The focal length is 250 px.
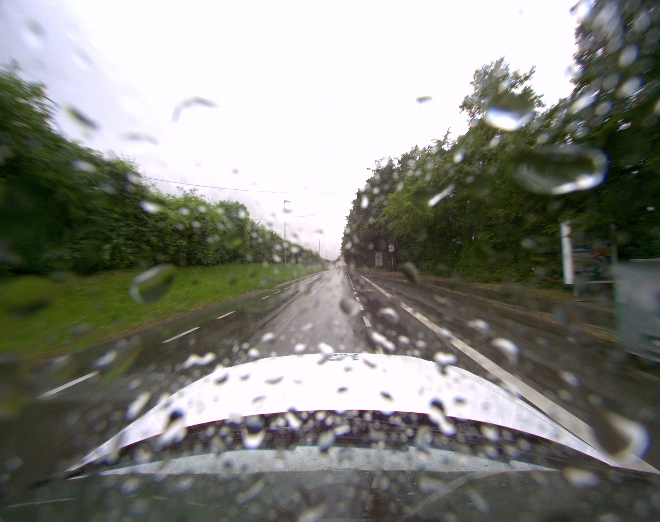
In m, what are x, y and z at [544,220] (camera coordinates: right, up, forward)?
(7.99, 1.45, 9.39)

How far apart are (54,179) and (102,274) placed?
10.3 ft

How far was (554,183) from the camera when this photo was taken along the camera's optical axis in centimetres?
818

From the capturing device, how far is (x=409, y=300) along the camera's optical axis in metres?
9.46

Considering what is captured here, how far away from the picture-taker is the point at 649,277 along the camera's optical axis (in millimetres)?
2994

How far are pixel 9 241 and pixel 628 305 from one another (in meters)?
11.4

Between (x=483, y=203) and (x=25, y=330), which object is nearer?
(x=25, y=330)

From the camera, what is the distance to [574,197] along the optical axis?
28.5 feet

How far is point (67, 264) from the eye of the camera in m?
6.82

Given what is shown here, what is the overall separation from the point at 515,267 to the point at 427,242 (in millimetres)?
8610

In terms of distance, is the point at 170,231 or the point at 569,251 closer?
the point at 569,251

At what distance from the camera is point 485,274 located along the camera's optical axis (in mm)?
12411

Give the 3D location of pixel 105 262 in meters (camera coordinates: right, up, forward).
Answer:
(-7.22, -0.08, 7.78)

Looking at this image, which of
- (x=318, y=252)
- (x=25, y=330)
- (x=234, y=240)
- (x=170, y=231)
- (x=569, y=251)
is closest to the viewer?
(x=25, y=330)

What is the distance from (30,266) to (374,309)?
891 centimetres

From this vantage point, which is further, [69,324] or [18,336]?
[69,324]

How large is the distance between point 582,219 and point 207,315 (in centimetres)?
1233

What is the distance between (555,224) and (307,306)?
8.68 m

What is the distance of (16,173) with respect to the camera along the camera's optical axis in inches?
217

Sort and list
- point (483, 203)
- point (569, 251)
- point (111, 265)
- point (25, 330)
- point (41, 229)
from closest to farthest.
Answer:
point (25, 330), point (41, 229), point (569, 251), point (111, 265), point (483, 203)

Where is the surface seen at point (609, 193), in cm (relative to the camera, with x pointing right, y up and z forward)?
(824, 196, 740)

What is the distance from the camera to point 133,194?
347 inches

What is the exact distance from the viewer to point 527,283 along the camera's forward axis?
1024 cm
